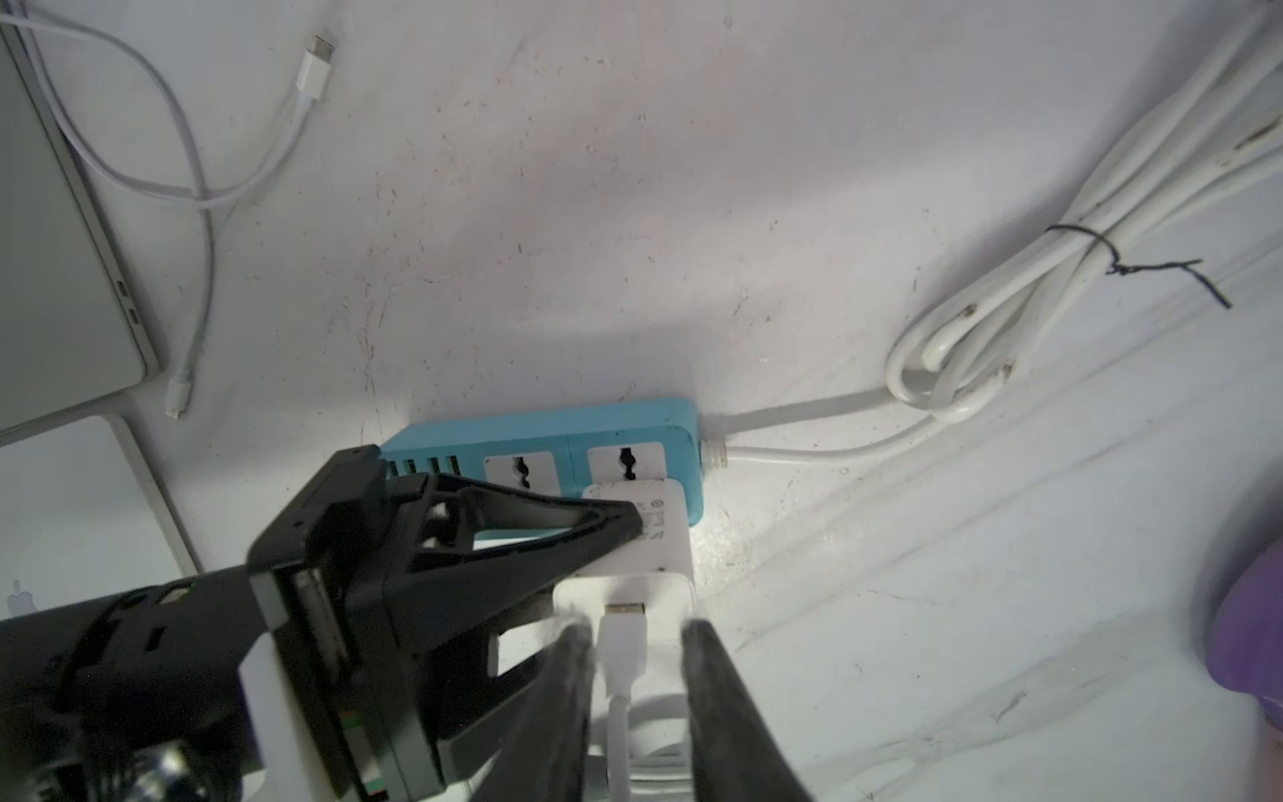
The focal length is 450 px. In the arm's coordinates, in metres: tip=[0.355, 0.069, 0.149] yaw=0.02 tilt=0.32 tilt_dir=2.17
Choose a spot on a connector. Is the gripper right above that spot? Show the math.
Connector: pixel (314, 71)
Where the gripper would land: (677, 479)
Offset right in the picture ≈ -0.177 m
Offset up in the picture ≈ 0.165 m
Picture right, in the arm's axes = (cos(yaw), sin(yaw)) = (cos(0.02), sin(0.02)) = (1.000, 0.020)
Picture up, in the arm's axes = (-sin(yaw), cos(yaw)) = (-0.020, 1.000)
Move = offset right × picture right + offset up × picture up = -0.177 × (1.000, 0.020) + 0.165 × (-0.020, 1.000) = (-0.180, 0.161) m
New position = tip + move = (0.355, 0.069) + (-0.180, 0.161) = (0.175, 0.230) m
Length of the move = √((-0.180)² + 0.161²) = 0.241 m
Lined up (within 0.02 m)? 0.241 ≥ 0.02, so no
